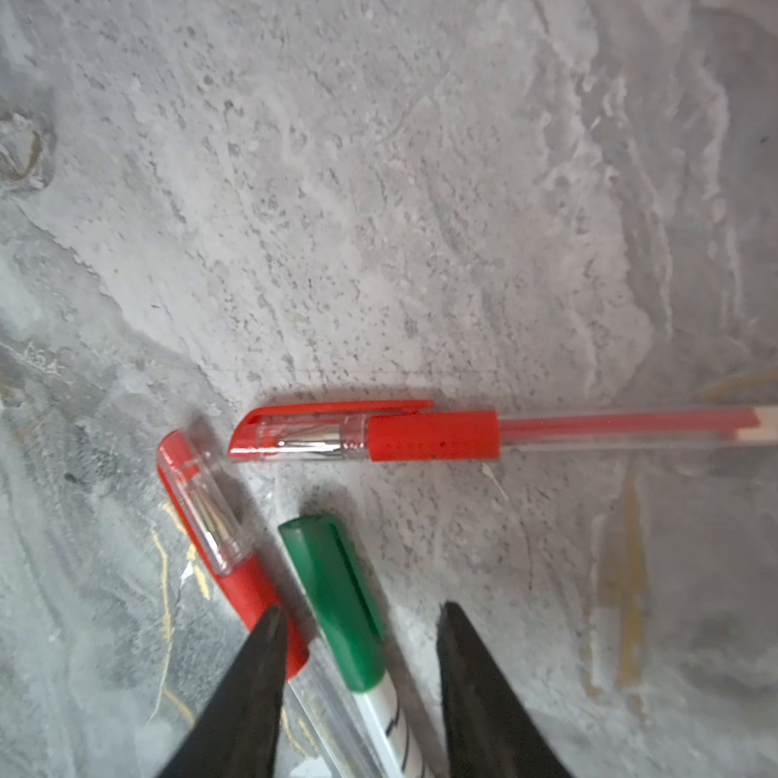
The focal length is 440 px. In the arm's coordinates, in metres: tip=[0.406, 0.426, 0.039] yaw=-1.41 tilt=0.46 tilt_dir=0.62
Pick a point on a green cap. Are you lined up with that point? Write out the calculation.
Green cap: pixel (319, 545)
Going straight down, the gripper lands at: (368, 592)
Gap right in the image ≈ -0.011 m
Gap up in the image ≈ 0.011 m
Image right, in the arm's axes = (cos(yaw), sin(yaw)) = (cos(-1.41), sin(-1.41)) = (0.160, -0.987)
Image up, in the arm's axes = (-sin(yaw), cos(yaw)) = (0.987, 0.160)
Move = gap right · image right + gap up · image up = -0.011 · (0.160, -0.987) + 0.011 · (0.987, 0.160) = (0.009, 0.013) m
Goal = tip + move = (0.406, 0.426) + (0.009, 0.013) = (0.415, 0.439) m
Distance to move = √(0.009² + 0.013²) = 0.016 m
Lined up (within 0.02 m)? 0.016 < 0.02, so yes
